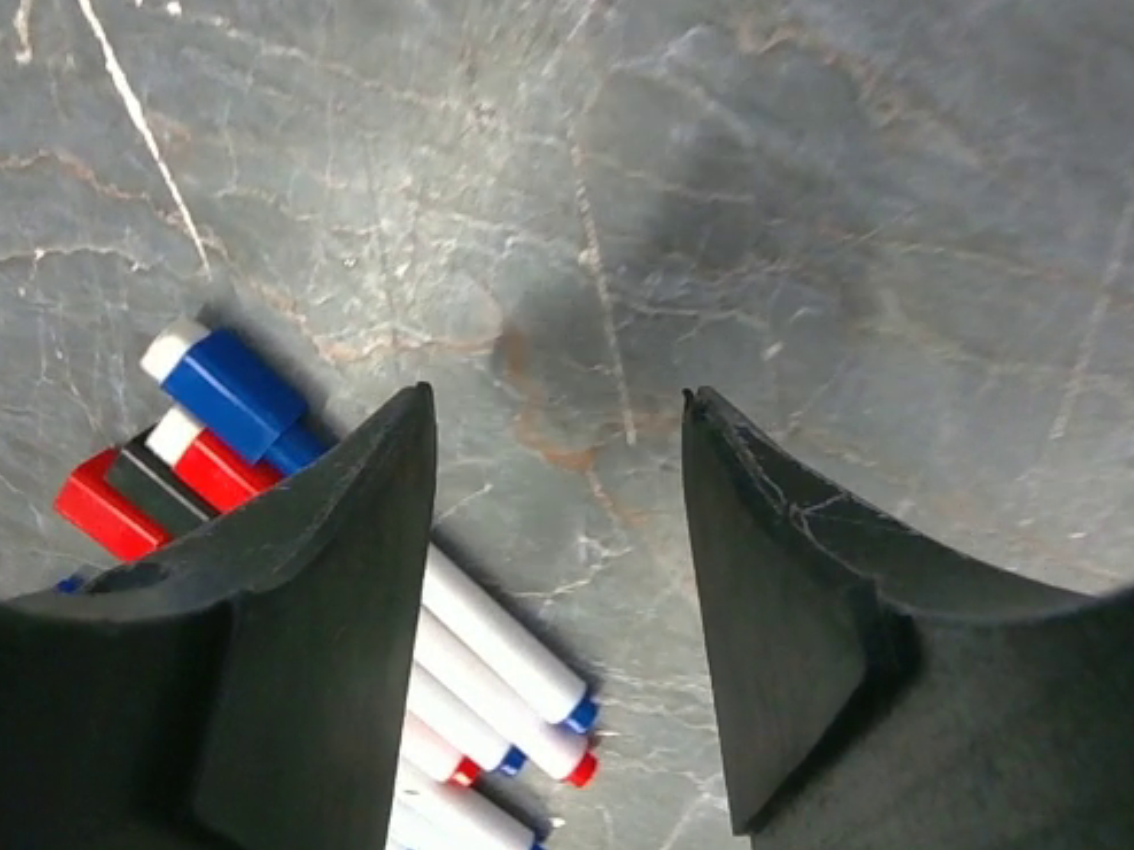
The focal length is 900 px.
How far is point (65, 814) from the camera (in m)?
0.043
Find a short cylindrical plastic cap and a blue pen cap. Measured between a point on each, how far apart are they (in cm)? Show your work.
Short cylindrical plastic cap: pixel (171, 345), depth ~ 17.4 cm
Blue pen cap: pixel (584, 713), depth ~ 18.5 cm
Gap across the image ~ 11.1 cm
Depth gap = 18.5 - 17.4 = 1.1 cm
Total distance = sqrt(gap across the image**2 + depth gap**2) = sqrt(11.1**2 + 1.1**2) = 11.2 cm
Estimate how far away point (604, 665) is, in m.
0.182
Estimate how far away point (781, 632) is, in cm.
7.7
